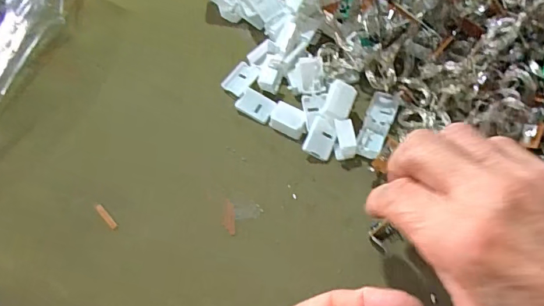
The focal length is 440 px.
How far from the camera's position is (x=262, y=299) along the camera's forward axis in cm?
27.0

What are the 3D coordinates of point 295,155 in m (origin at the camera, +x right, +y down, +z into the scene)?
(0.017, 0.001, 0.313)

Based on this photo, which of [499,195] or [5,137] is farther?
[5,137]

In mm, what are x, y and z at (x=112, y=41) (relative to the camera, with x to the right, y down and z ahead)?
(-134, -94, 368)

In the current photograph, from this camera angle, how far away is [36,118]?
0.335 meters

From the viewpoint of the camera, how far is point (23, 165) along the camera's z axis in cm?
31.6

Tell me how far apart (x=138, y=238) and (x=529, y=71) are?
0.916 feet

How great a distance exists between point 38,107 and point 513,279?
0.332 meters

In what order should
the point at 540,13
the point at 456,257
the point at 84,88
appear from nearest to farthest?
the point at 456,257 < the point at 540,13 < the point at 84,88

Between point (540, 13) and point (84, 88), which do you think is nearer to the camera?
point (540, 13)

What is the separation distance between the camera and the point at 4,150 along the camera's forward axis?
32.2 cm

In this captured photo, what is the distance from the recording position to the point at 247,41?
1.195ft

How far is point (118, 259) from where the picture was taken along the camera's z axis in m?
0.282

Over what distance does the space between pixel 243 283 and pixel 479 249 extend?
6.05 inches

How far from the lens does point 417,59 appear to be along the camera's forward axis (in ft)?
1.103

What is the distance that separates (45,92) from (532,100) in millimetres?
355

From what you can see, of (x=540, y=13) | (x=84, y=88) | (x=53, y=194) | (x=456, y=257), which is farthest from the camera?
(x=84, y=88)

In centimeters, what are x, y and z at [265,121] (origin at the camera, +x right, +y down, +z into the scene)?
(-0.5, -2.3, 32.5)

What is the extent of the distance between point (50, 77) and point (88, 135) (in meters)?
0.070

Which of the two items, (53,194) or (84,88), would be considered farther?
(84,88)

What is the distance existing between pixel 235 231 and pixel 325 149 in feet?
0.278

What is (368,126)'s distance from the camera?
312 mm

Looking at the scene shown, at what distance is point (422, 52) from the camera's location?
0.338 metres
